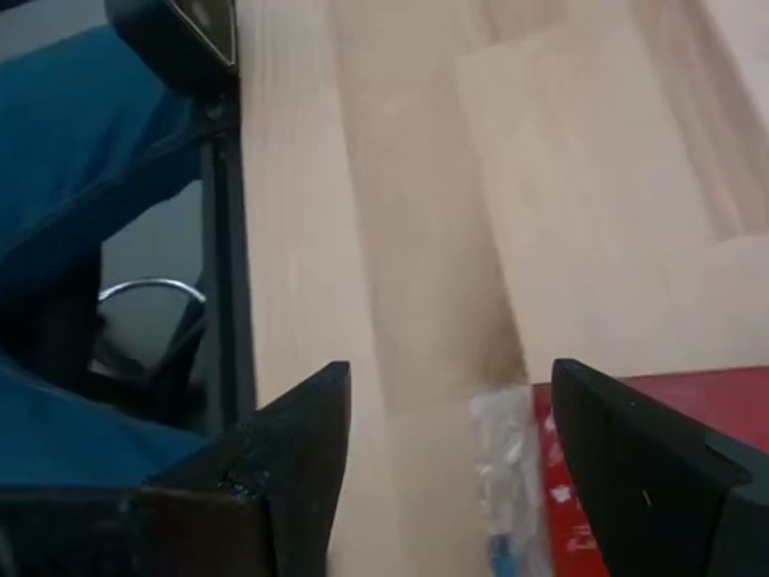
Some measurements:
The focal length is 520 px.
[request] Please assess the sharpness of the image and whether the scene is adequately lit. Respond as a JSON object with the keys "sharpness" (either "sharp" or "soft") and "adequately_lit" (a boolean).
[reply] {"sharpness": "soft", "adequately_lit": true}
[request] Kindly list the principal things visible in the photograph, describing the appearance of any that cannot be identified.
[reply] Black gripper fingers, a light wooden surface, a red item, clear crinkled plastic, blue fabric and a black bar.
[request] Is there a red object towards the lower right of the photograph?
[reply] Yes, there is.
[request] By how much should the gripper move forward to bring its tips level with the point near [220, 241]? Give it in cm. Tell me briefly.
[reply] 9.9 cm ahead.
